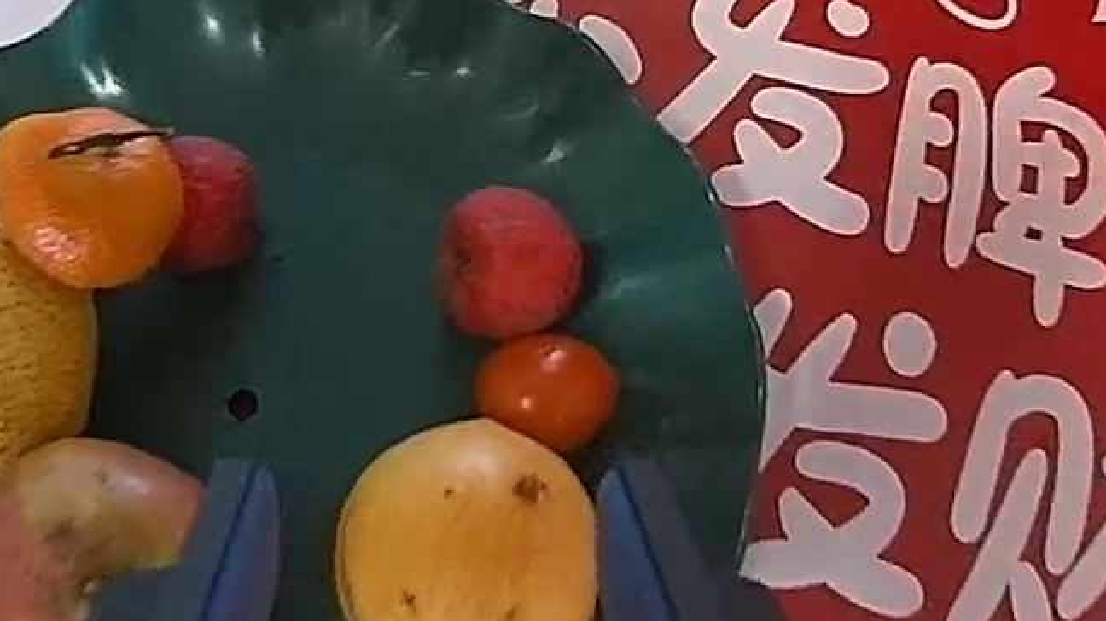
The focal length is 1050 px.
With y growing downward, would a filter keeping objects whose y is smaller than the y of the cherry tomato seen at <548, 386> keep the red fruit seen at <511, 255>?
yes
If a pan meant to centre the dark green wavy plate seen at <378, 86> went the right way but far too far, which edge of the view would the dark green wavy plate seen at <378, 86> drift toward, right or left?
right
